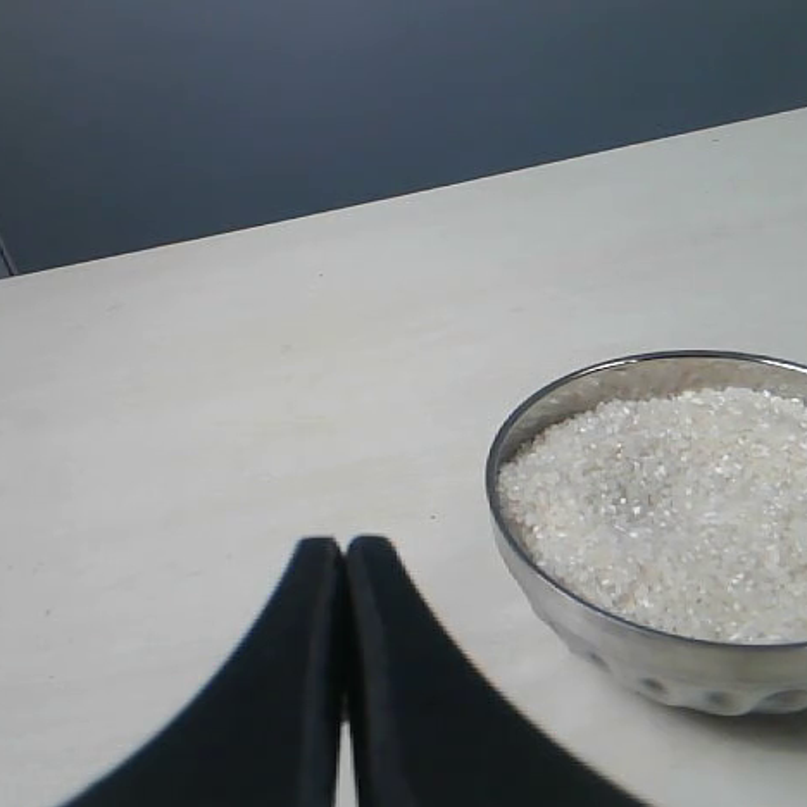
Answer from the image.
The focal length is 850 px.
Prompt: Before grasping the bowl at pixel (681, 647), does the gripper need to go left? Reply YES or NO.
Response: NO

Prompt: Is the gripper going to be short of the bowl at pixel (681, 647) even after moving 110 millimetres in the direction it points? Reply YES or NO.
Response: NO

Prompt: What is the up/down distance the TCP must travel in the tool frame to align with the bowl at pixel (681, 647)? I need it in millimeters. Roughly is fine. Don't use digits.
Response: Down by seventy-four millimetres

